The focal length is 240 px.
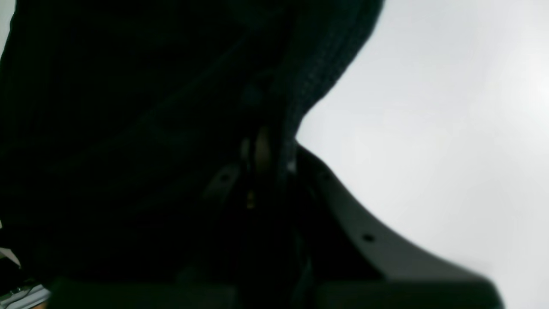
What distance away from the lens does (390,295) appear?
0.035 metres

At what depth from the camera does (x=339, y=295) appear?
36 mm

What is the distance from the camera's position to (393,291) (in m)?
0.036

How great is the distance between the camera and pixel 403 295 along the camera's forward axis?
35 millimetres
